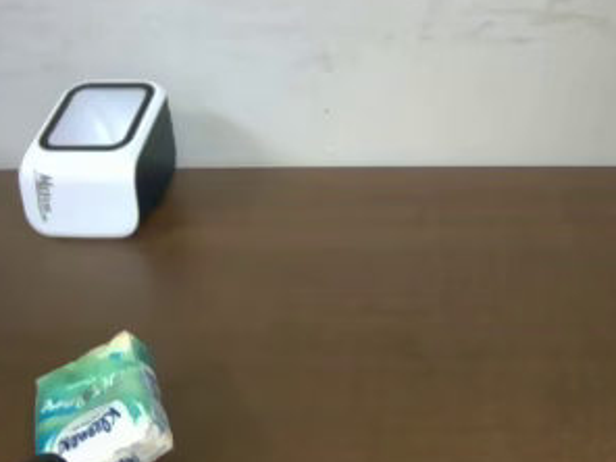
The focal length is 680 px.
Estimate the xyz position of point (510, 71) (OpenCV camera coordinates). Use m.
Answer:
(0.178, -0.140, 0.575)

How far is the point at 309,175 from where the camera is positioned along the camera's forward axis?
2.049ft

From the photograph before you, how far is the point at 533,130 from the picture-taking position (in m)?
0.597

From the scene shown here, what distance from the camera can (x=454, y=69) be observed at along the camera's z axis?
0.582 m

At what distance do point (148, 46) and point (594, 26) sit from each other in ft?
1.261

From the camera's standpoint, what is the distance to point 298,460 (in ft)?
1.063

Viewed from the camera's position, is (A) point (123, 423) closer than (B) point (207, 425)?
Yes

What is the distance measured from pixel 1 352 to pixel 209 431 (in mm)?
156

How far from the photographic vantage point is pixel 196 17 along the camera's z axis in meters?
0.597

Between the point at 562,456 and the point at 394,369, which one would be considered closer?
the point at 562,456

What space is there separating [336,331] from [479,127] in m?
0.283

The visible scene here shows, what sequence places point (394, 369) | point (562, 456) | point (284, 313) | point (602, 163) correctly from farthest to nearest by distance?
point (602, 163), point (284, 313), point (394, 369), point (562, 456)

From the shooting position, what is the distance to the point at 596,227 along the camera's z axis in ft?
1.633

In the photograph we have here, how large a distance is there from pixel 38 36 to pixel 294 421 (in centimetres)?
44.6

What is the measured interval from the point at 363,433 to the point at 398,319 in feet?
0.326

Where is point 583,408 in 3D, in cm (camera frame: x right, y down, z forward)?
(14.3, 9.2, 33.2)

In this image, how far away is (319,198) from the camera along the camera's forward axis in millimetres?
582

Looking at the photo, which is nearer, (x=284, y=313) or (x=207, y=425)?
(x=207, y=425)

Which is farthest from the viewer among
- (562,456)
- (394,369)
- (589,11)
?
(589,11)

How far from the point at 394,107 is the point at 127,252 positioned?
0.852 ft

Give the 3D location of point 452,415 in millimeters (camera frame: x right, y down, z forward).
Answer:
(75, 95, 339)

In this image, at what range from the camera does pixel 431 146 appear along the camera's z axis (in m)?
0.619

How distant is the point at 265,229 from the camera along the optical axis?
539 mm
